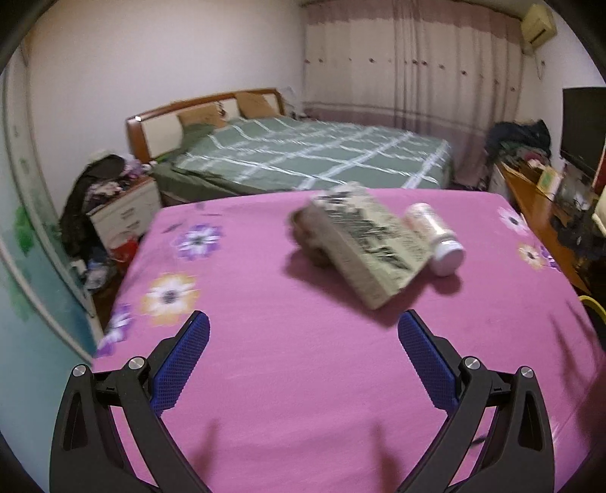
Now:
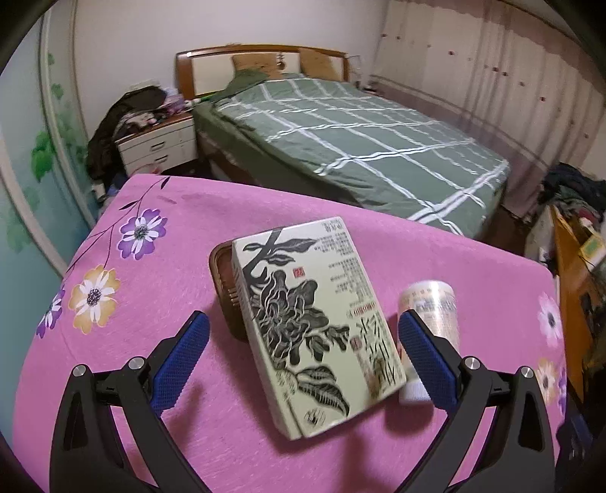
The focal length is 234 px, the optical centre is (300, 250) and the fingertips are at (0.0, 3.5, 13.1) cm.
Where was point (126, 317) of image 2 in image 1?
[217, 295]
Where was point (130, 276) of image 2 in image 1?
[206, 269]
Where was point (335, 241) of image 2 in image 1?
[360, 190]
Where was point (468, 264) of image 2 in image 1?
[436, 201]
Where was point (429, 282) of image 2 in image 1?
[416, 204]
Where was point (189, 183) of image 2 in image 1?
[223, 201]
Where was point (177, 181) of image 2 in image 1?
[212, 202]
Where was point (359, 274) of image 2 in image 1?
[379, 203]
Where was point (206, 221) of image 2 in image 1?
[258, 218]
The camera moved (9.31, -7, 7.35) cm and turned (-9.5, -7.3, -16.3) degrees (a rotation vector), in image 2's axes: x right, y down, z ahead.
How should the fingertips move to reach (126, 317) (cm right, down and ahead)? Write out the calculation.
In image 1: (217, 295)
Lens distortion: too large to triangulate
Depth by eye ≈ 15.2 cm
Right of the camera ≈ -14.9 cm
Down from the camera ≈ 5.8 cm
Offset = (right, down, depth) - fingertips = (-14.9, 5.8, 15.2) - (0.0, 3.5, 13.1) = (-14.9, 2.3, 2.1) cm
Would the fingertips close on that exact spot? no
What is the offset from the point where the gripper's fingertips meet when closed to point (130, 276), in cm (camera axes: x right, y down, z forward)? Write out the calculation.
In image 1: (206, 269)
Lens distortion: too large to triangulate
Depth by eye ≈ 17.8 cm
Right of the camera ≈ -16.1 cm
Down from the camera ≈ 2.5 cm
Offset = (right, down, depth) - fingertips = (-16.1, 2.5, 17.8) - (0.0, 3.5, 13.1) = (-16.1, -1.0, 4.7) cm
Would the fingertips close on that exact spot? no
